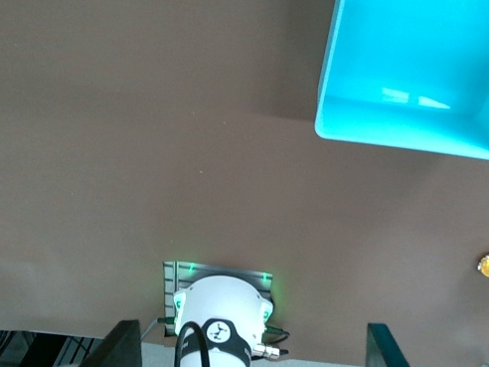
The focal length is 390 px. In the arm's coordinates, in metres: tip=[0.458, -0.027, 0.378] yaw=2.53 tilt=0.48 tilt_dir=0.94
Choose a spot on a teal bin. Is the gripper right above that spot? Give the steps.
Teal bin: at (429, 130)
Where the gripper would land: (273, 66)
Gap right in the image ≈ 0.190 m
Gap up in the image ≈ -0.060 m
Image right, in the arm's axes = (cos(yaw), sin(yaw)) = (cos(2.53), sin(2.53)) = (-0.819, 0.574)
Image up, in the arm's axes = (-sin(yaw), cos(yaw)) = (-0.574, -0.819)
Move = gap right × image right + gap up × image up = 0.190 × (-0.819, 0.574) + (-0.060) × (-0.574, -0.819) = (-0.121, 0.158) m
Target = tip + move = (0.458, -0.027) + (-0.121, 0.158) = (0.337, 0.131) m
Length of the move = √((-0.121)² + 0.158²) = 0.199 m
Lined up (within 0.02 m)? 0.199 ≥ 0.02, so no
